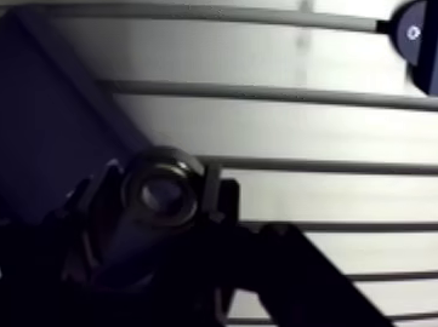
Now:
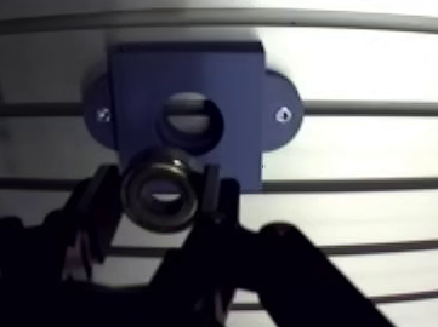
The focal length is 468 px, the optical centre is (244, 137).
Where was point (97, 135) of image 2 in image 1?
[402, 51]
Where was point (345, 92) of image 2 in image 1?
out of view
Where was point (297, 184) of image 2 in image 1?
out of view
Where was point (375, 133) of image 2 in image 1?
out of view
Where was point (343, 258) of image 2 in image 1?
out of view
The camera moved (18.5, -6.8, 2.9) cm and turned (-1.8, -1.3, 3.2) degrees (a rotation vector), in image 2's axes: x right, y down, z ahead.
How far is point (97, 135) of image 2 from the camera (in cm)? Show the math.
Match in image 1: (402, 51)
Lens distortion: too large to triangulate
Estimated depth ≈ 24.7 cm
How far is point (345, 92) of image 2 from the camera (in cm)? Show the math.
Match in image 1: out of view, so can't triangulate
Estimated depth ≈ 25.2 cm
